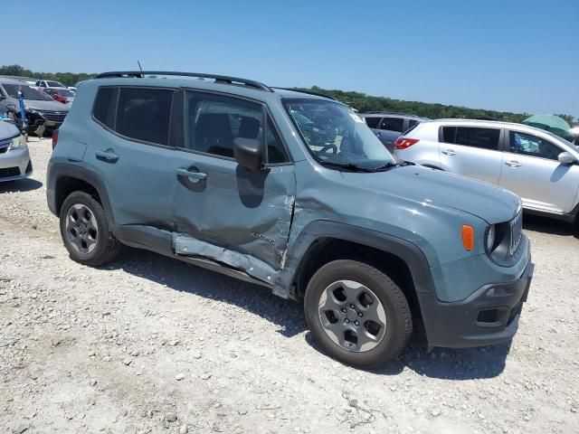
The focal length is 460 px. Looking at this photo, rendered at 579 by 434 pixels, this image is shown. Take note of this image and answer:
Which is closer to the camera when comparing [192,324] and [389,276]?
[389,276]

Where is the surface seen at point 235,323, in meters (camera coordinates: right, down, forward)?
(-0.44, 0.87, 3.75)

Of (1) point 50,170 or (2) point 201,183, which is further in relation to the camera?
(1) point 50,170

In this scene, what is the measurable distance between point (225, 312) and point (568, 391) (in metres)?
2.63

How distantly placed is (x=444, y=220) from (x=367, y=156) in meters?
1.16

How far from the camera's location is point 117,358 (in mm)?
3186

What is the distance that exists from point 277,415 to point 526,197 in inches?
252

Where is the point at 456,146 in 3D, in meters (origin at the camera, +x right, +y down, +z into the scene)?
(2.94, -1.24, 8.04)

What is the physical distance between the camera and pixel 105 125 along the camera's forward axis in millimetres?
4316

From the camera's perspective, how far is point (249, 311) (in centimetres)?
394

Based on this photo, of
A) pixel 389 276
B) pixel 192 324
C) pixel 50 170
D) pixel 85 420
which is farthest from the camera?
pixel 50 170

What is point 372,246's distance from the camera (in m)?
2.98

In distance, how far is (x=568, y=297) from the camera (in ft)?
16.0

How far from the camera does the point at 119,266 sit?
473 cm

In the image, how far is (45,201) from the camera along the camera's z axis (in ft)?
23.5

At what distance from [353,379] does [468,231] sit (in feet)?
4.16

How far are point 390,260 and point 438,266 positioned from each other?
404 millimetres

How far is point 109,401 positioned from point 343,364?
1571 millimetres

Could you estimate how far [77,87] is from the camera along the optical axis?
4.51 m

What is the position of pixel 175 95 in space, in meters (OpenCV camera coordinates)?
(-0.98, -1.05, 3.94)

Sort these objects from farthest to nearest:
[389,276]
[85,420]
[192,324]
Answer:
[192,324], [389,276], [85,420]

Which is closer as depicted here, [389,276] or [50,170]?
[389,276]

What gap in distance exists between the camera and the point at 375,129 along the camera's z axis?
42.1 feet
